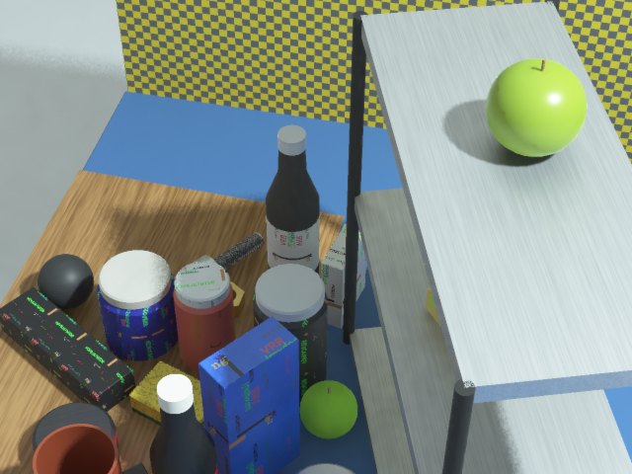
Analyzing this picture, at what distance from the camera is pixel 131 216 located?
149.9cm

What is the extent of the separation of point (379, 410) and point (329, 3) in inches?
22.20

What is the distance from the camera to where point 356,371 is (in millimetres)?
1306

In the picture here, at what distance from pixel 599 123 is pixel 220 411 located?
434mm

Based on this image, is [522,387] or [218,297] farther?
[218,297]

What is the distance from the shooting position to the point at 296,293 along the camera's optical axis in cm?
120.7

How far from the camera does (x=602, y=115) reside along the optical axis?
94.9 centimetres

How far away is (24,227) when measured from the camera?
7.998 feet

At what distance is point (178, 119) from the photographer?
1636 mm

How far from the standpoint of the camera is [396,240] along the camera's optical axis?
3.765 ft

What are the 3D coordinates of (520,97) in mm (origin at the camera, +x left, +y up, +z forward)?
(-150, 102, 867)

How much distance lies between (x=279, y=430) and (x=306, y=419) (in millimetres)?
58

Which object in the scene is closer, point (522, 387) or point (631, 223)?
point (522, 387)

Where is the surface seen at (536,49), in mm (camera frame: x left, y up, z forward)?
(-188, 159, 1011)

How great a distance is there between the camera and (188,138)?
1608mm

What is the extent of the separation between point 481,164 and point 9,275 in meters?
1.62

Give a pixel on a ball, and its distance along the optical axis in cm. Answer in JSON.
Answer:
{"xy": [66, 280], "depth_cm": 134.4}

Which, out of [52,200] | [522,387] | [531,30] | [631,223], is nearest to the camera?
[522,387]
